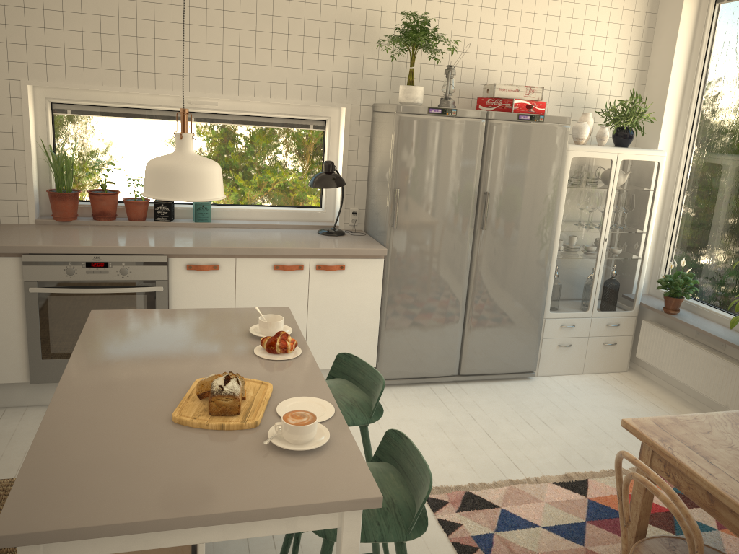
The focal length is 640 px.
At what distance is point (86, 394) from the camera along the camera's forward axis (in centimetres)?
184

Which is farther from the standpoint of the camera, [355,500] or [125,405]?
[125,405]

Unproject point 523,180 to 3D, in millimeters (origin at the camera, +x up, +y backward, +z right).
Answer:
(569, -3972, 956)

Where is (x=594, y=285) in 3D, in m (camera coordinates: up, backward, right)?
(-0.09, -4.38, 1.54)

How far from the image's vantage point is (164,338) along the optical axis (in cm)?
231

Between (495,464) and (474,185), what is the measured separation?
1.63 m

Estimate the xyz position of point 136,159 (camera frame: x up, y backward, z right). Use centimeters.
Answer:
(71, -399, -146)

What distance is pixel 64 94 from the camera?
12.4 feet

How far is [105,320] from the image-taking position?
2448mm

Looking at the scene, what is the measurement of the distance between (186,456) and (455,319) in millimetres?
2730

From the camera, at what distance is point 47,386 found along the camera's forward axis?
3532 mm

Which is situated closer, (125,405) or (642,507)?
(125,405)

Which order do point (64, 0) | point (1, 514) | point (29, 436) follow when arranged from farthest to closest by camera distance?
point (64, 0), point (29, 436), point (1, 514)

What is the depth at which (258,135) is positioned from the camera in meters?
4.16

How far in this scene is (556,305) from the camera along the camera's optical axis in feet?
14.3

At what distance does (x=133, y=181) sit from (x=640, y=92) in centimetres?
356

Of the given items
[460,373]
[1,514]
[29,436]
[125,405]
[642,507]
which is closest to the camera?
[1,514]

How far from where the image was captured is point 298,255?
145 inches

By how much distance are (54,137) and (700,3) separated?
4.26 metres

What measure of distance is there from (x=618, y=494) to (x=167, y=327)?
5.47ft

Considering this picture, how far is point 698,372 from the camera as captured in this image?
4011mm

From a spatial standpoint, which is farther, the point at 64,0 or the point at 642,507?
the point at 64,0

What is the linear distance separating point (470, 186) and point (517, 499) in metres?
1.83
